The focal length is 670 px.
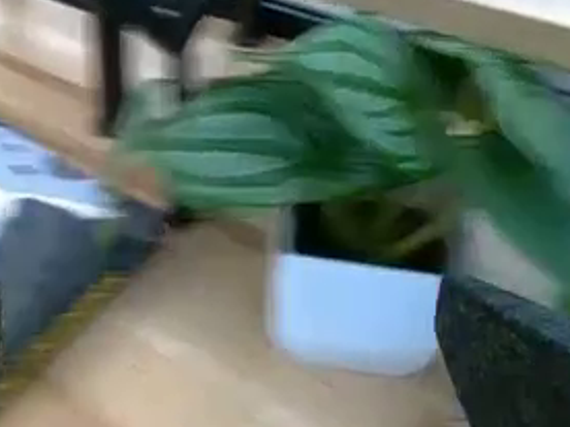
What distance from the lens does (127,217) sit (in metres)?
0.294

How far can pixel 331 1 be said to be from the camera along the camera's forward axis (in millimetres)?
223

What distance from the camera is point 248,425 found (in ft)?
0.826

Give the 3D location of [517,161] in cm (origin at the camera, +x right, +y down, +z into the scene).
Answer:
(6.9, -1.6, 21.5)

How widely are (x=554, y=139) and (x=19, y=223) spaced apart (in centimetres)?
21.0

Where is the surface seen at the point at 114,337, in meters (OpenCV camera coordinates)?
(-0.072, 0.052, 0.274)

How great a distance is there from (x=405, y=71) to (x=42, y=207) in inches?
6.76

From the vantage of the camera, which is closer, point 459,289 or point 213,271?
point 459,289

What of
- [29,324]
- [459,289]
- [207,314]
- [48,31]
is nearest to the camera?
[459,289]

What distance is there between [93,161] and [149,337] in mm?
129

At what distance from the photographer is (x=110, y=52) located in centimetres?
35.5

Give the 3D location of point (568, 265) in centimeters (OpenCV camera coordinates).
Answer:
(8.5, 1.5, 22.0)

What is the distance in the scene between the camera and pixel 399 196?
27.0 cm

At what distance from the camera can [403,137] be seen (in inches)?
7.78

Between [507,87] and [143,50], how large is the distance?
32.1cm

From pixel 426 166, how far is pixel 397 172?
12 mm

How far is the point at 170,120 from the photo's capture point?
205mm

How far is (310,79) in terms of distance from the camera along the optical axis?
0.645 feet

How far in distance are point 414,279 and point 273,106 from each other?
7.4cm

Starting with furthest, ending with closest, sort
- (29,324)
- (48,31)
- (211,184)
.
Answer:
(48,31) > (29,324) > (211,184)

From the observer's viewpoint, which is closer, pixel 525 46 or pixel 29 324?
pixel 525 46

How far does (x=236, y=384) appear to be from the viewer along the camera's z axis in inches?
10.40
